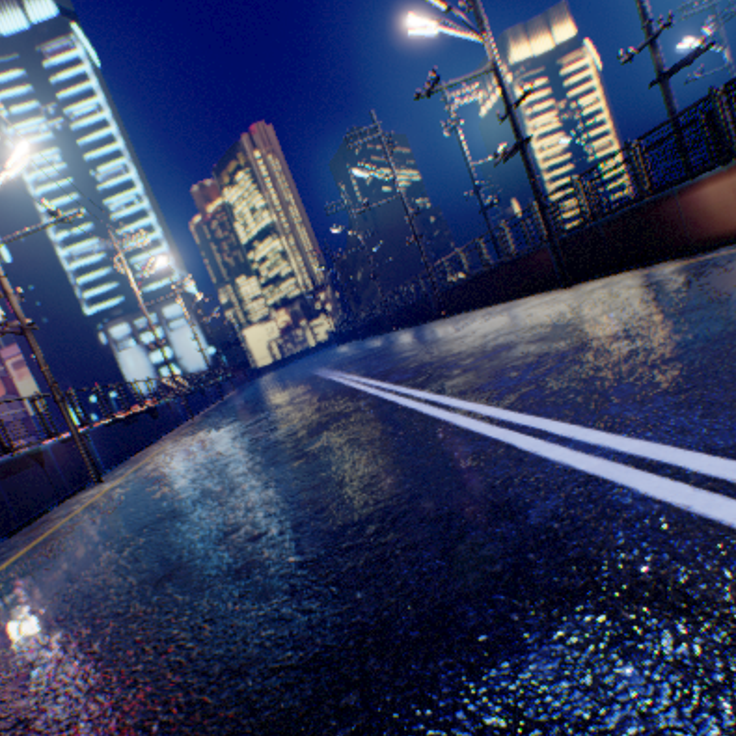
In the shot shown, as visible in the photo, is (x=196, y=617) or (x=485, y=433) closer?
(x=196, y=617)

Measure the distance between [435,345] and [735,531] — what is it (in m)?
13.5

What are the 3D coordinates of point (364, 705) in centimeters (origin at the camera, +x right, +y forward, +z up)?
(-1, 181, -109)

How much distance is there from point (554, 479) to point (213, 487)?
4.95 meters

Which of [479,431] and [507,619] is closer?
[507,619]

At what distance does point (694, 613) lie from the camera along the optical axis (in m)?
1.71

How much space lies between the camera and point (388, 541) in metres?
3.16

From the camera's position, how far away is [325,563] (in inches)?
125

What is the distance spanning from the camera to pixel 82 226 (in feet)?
253

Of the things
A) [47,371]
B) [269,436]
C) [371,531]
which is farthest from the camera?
[47,371]

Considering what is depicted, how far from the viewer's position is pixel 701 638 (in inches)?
62.9

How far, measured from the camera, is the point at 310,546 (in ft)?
11.6

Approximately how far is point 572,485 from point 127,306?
82205 mm

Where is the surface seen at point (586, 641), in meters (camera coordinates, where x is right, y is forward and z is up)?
(0.66, 1.75, -0.83)

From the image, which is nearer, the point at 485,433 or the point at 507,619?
the point at 507,619

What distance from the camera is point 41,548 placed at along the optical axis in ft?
24.6

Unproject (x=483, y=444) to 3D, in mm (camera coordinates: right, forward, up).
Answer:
(843, 4391, -588)

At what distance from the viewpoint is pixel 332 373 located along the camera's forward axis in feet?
70.1

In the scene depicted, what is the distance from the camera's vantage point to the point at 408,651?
203cm

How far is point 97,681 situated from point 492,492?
2.27 meters

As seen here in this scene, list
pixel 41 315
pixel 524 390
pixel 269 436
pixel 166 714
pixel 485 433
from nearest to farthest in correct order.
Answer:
pixel 166 714, pixel 485 433, pixel 524 390, pixel 269 436, pixel 41 315

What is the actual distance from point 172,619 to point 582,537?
224 centimetres

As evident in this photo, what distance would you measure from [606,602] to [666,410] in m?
2.02
